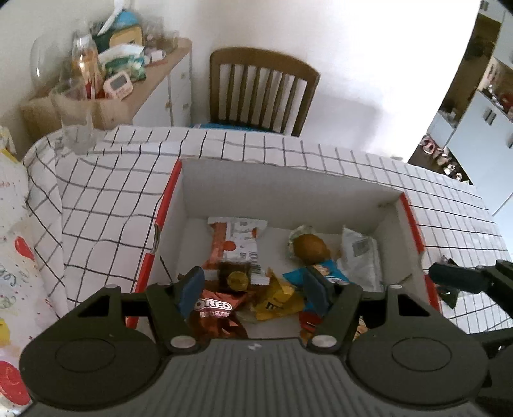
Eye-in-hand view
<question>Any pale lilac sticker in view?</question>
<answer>no</answer>
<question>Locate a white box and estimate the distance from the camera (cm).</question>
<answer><276, 183>, 26.7 cm</answer>
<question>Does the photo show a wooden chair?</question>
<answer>yes</answer>
